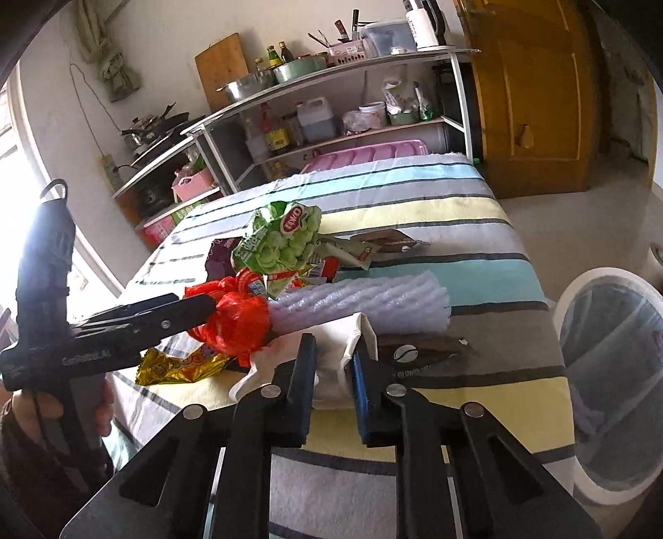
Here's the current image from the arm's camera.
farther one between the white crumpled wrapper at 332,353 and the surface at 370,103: The surface at 370,103.
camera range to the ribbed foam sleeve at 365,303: 13.9cm.
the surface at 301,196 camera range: 37.2cm.
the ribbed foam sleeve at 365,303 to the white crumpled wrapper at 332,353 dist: 3.8cm.
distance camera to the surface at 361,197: 31.0cm.
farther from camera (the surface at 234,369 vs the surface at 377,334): The surface at 234,369.
